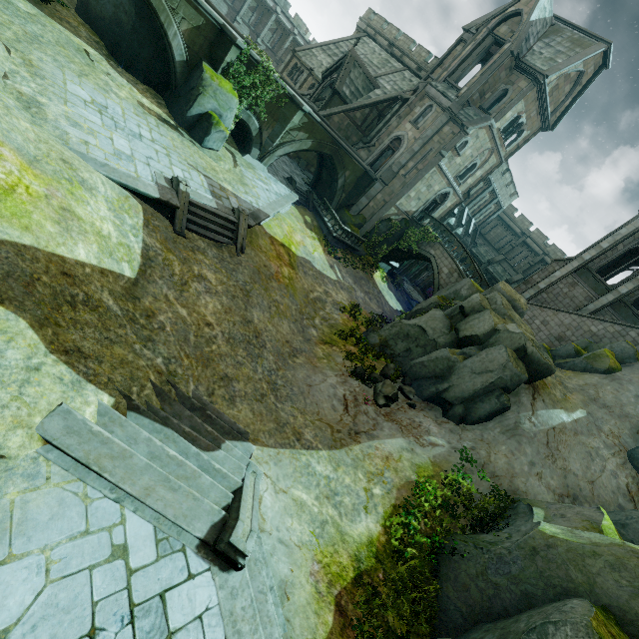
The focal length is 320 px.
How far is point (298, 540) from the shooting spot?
7.99 metres

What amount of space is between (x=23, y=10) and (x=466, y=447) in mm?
25137

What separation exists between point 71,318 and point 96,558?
4.58 m

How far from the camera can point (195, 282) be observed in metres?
11.6

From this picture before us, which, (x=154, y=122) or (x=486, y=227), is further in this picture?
(x=486, y=227)

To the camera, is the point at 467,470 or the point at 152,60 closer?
the point at 467,470

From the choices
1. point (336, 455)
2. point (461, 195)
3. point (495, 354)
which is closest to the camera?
point (336, 455)

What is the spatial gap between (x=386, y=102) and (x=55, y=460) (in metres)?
37.0

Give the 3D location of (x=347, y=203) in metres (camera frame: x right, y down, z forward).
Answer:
(2.57, -10.49, 28.81)

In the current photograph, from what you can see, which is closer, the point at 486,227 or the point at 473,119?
the point at 473,119

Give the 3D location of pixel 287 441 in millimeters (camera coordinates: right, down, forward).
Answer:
(-1026, 3867, 10102)

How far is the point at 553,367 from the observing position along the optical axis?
13953mm

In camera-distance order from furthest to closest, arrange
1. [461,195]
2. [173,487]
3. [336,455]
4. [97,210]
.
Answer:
[461,195]
[336,455]
[97,210]
[173,487]

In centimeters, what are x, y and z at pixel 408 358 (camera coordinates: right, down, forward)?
(494, 218, 1766)

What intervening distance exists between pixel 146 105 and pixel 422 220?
23.5 meters

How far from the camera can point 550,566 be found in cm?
816

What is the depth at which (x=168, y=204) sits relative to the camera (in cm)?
1199

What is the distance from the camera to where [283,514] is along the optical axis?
816 centimetres

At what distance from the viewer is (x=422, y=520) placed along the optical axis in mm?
10242

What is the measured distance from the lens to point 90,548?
477 cm

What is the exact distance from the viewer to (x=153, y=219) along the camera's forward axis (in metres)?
11.6

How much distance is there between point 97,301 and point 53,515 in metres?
4.76

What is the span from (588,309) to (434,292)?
10.9m
